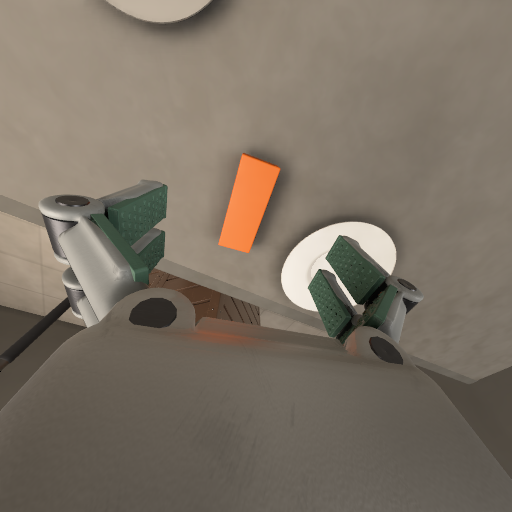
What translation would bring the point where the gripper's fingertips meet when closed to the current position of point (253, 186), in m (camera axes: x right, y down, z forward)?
(0.001, -0.082, 0.107)

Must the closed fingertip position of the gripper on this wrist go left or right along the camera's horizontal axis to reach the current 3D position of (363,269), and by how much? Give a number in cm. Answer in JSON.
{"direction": "right", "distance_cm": 6.2}

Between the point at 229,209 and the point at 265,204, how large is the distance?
50 millimetres

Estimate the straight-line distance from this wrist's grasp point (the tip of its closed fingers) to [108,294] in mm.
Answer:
92

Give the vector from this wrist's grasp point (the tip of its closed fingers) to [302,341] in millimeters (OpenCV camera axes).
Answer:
(16, 29, -83)

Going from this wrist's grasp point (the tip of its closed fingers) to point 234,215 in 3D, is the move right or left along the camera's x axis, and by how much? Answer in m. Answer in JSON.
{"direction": "left", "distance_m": 0.026}

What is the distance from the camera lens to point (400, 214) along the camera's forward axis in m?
0.291

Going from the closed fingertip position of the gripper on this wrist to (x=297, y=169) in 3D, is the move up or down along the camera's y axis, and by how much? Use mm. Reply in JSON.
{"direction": "up", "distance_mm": 111}

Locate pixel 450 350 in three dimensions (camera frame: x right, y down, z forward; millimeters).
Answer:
(544, 264, 514)

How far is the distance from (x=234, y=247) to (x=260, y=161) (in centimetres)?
12.5

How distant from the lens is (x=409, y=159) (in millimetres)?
249

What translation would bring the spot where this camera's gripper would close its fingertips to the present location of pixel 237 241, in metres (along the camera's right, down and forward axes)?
(-0.024, -0.014, 0.150)

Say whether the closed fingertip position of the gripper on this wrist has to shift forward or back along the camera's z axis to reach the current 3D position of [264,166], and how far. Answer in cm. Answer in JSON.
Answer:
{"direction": "forward", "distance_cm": 9.5}

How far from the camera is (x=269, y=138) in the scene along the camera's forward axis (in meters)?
0.231

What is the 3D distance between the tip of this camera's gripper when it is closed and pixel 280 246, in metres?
0.193

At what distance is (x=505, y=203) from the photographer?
0.286 metres

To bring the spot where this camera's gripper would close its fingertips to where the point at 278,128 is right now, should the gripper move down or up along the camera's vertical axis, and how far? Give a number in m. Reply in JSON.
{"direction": "up", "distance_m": 0.149}

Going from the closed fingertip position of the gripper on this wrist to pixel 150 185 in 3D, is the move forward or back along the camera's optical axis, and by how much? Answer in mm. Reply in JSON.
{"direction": "back", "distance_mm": 35}

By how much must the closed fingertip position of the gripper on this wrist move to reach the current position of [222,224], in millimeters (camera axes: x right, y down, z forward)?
(-49, -42, 162)

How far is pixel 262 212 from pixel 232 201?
4.3 cm
